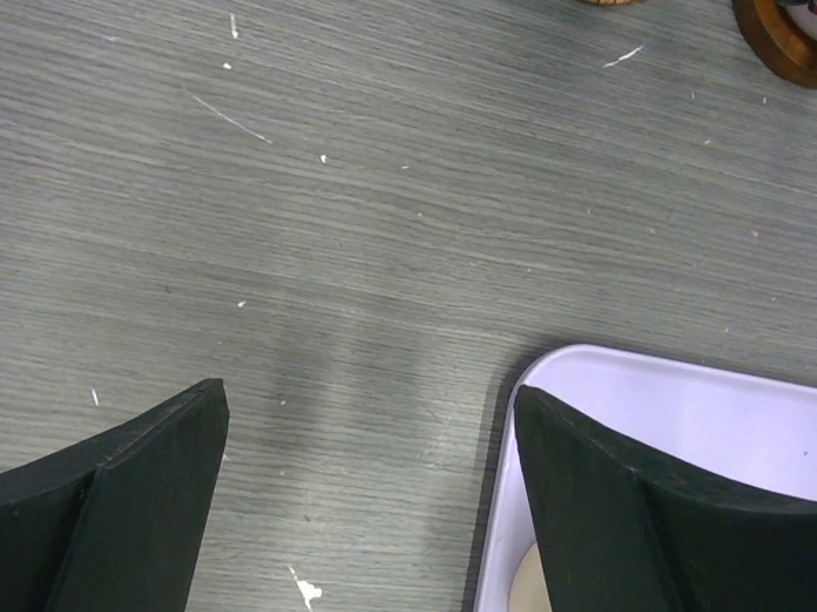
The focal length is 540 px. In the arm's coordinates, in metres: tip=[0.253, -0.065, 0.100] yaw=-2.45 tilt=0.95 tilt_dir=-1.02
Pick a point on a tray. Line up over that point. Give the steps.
Tray: pixel (711, 418)
Where the gripper would land: (330, 381)
Gap right in the picture: about 0.191 m
Gap up in the picture: about -0.018 m
Picture right, in the arm's axes = (cos(yaw), sin(yaw)) = (cos(-2.45), sin(-2.45)) = (-0.770, -0.638)
Picture up, in the arm's axes = (-sin(yaw), cos(yaw)) = (0.638, -0.770)
Move = gap right * picture right + gap up * picture up = 0.191 * (-0.770, -0.638) + (-0.018) * (0.638, -0.770) = (-0.159, -0.108) m
Target = tip + move = (0.253, -0.065) + (-0.159, -0.108) = (0.094, -0.173) m
Length of the move = sqrt((-0.159)^2 + (-0.108)^2) = 0.192 m
Lined up before the move (within 0.02 m)? 0.192 >= 0.02, so no
